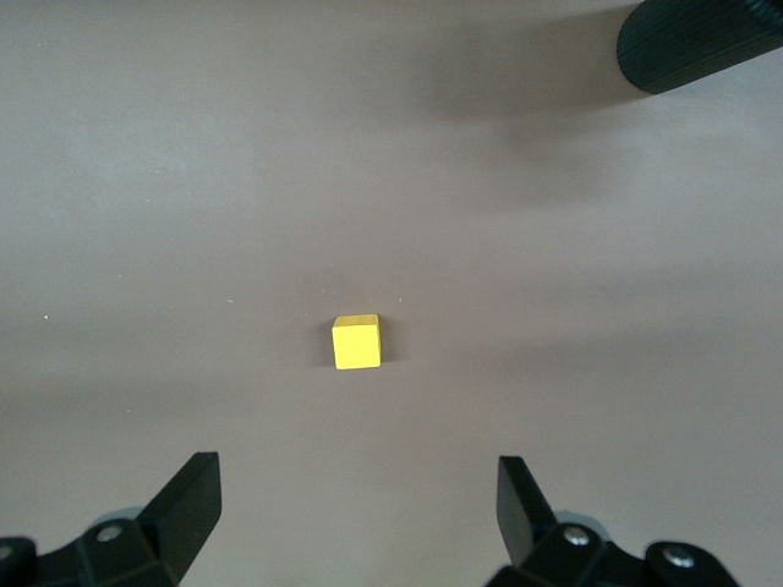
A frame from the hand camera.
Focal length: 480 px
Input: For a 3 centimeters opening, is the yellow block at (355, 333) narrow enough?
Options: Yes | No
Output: No
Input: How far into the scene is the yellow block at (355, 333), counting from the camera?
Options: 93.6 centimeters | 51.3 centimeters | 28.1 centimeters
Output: 51.3 centimeters
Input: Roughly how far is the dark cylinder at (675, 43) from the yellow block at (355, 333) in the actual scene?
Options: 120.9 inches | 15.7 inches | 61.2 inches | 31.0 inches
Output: 15.7 inches
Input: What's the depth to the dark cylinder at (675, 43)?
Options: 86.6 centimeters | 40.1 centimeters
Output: 40.1 centimeters
